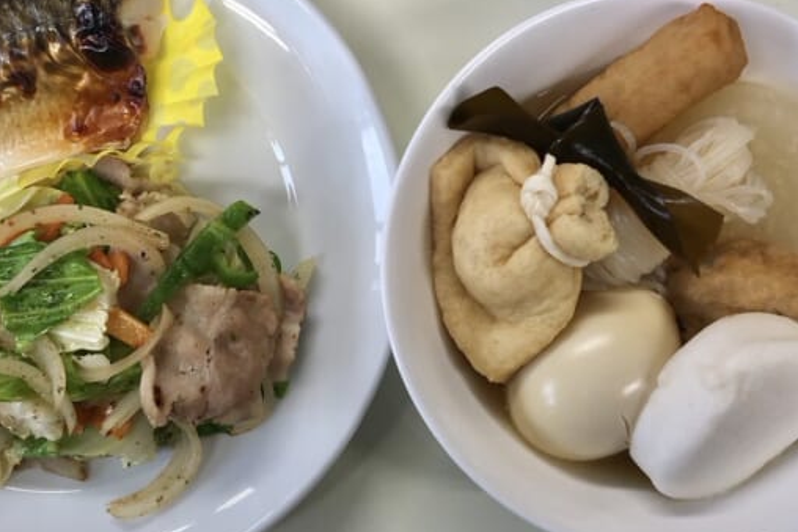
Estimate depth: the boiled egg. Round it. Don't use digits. thirty-three centimetres
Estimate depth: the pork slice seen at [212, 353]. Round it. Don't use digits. thirty-eight centimetres
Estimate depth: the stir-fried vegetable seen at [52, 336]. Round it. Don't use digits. thirty-nine centimetres
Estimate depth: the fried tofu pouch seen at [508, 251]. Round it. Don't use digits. thirty-two centimetres
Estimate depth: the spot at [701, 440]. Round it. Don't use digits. thirty-one centimetres
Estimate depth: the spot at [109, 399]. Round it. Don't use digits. forty centimetres
